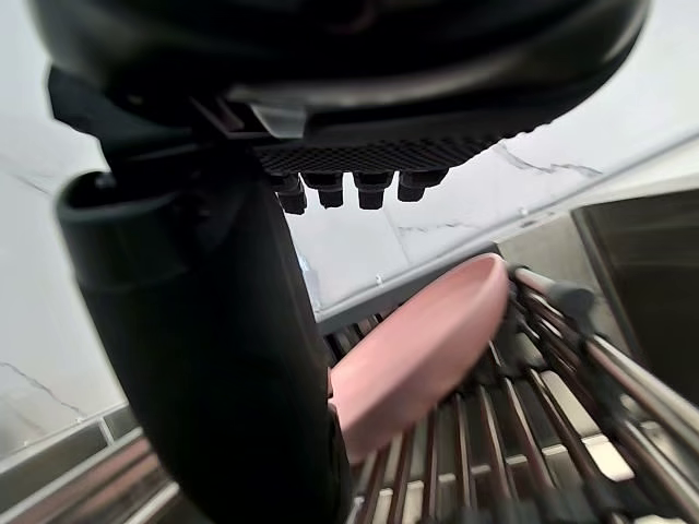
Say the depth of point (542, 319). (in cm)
Depth: 14.4 cm.
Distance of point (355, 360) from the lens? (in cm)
Estimated at 27.6 cm.
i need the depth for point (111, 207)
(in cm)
4.4 cm, roughly.
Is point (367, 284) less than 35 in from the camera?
yes
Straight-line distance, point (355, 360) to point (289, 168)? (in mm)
That's roughly 226 mm.
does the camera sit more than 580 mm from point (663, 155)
no
